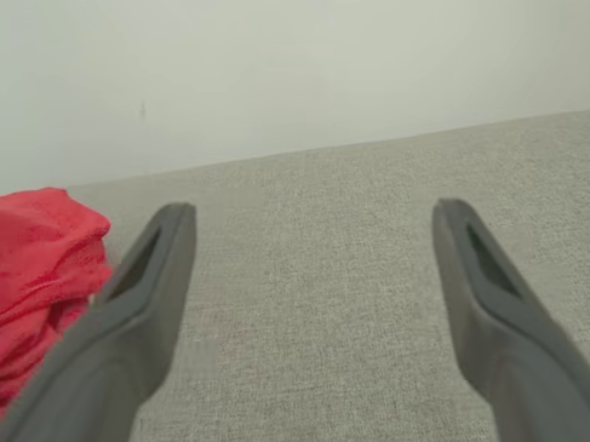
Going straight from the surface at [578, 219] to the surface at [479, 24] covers 32.6 centimetres.
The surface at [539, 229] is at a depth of 31.7 centimetres.
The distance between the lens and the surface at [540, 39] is 58.6 centimetres.
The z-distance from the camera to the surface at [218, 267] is 32.8 centimetres.
